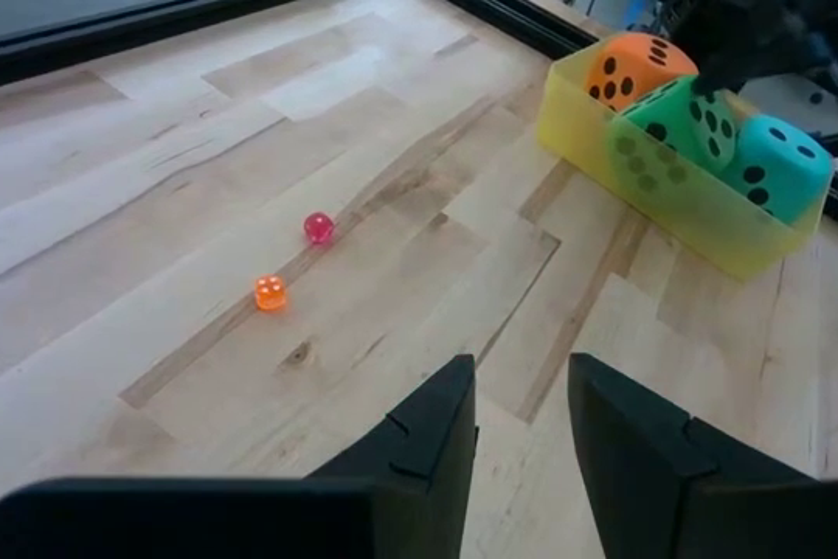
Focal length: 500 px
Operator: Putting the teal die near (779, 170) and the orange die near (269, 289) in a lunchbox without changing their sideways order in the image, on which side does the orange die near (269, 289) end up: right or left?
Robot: Left.
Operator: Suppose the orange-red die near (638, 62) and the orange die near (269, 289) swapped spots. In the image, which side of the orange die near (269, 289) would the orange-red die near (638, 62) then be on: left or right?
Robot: Left.
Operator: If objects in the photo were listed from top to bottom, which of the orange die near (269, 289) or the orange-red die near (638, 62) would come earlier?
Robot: The orange-red die.
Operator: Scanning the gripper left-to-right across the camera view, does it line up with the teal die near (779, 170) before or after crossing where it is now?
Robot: After.
